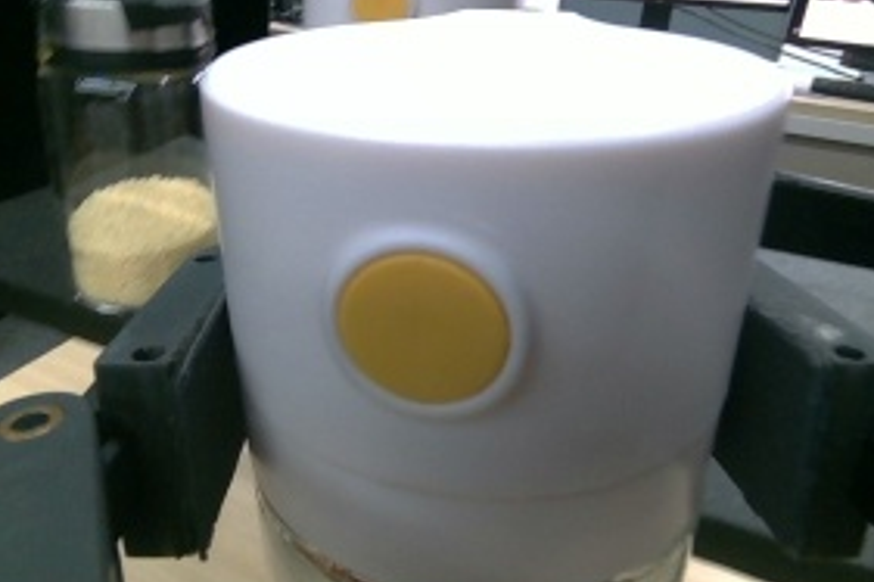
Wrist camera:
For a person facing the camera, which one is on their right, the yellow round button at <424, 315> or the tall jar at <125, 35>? The tall jar.
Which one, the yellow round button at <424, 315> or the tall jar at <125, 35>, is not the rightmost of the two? The tall jar.
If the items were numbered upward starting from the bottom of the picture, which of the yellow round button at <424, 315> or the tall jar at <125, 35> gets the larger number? The tall jar.
